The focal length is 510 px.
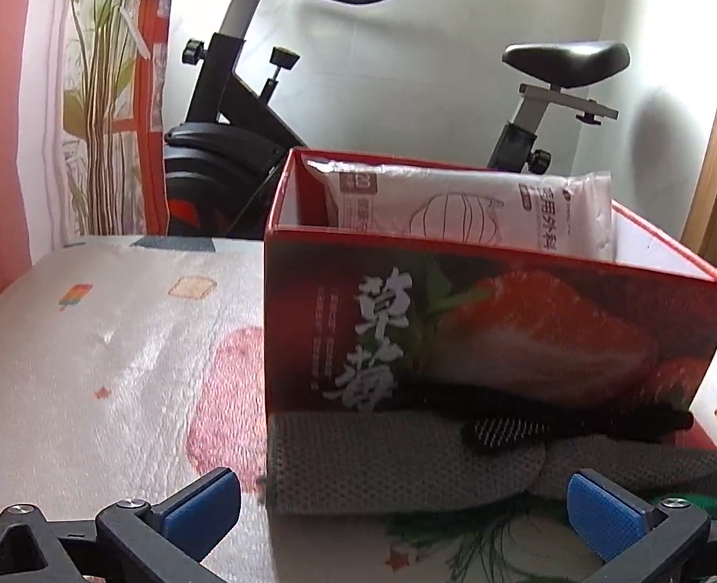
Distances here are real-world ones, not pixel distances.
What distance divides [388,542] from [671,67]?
95.2cm

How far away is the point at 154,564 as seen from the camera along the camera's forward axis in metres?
0.067

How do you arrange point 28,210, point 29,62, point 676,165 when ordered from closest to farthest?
point 29,62, point 28,210, point 676,165

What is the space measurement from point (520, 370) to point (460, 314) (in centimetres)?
5.4

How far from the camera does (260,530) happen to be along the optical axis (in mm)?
228

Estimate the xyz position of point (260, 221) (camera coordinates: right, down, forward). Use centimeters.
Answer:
(-18.5, -13.5, 94.9)

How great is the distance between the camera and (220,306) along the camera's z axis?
0.430 metres

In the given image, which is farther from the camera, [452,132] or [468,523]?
[452,132]

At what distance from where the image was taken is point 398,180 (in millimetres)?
416

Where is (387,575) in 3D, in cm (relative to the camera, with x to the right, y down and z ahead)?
(1.2, 13.1, 21.0)

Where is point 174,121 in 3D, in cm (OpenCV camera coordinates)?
(-42.0, -39.1, 105.9)

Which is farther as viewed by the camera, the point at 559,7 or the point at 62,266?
the point at 559,7

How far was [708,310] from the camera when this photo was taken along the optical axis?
0.273m

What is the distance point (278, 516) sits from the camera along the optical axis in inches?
9.37

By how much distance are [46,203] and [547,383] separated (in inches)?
21.00

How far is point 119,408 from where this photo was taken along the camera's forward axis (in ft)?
0.972

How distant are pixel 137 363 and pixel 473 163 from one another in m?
1.028

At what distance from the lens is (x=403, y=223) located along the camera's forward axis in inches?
15.97

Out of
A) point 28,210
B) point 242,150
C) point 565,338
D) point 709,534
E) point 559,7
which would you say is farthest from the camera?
point 559,7

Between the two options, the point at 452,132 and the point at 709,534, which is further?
the point at 452,132

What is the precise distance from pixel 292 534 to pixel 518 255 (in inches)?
7.10

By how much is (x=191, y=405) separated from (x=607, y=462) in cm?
25.2

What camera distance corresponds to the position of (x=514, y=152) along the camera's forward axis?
0.922 metres
